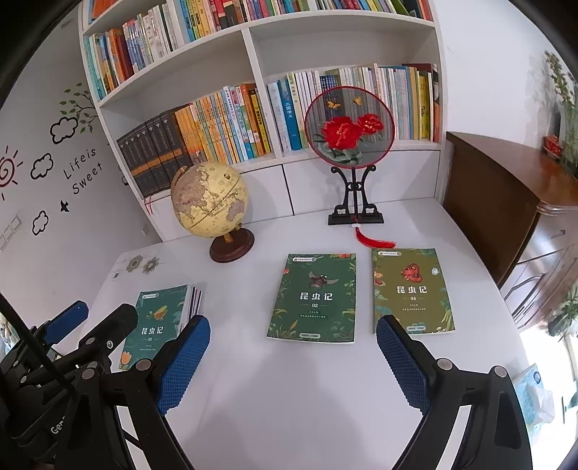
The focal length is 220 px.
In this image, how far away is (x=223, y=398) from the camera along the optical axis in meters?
0.336

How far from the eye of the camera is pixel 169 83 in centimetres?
51.5

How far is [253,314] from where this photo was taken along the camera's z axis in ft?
1.518

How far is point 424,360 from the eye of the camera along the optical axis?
0.071m

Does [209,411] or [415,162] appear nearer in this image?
[209,411]

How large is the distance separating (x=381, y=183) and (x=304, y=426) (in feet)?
2.103

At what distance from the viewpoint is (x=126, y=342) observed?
390 millimetres

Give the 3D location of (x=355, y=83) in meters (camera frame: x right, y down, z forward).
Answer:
(0.168, -0.456, 0.440)

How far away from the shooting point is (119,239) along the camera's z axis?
155.8 cm

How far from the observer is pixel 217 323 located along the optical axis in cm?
46.1

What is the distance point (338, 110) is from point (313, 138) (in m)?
0.091

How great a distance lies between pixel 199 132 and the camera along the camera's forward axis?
0.533m

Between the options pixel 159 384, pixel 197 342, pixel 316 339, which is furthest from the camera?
pixel 316 339

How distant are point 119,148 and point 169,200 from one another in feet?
0.870

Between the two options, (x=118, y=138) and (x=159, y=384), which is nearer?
(x=159, y=384)

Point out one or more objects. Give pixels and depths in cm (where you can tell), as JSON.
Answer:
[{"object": "dark green book", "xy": [314, 296], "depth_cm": 46.0}, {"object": "brown wooden cabinet", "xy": [506, 202]}, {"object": "red tassel", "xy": [371, 242], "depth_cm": 53.6}, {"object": "olive book", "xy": [412, 289], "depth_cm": 41.7}, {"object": "round embroidered fan", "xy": [348, 124], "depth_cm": 42.7}]

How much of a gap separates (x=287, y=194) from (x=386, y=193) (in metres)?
0.309

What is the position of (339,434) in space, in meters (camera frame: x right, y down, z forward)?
(0.074, 0.278, 0.262)
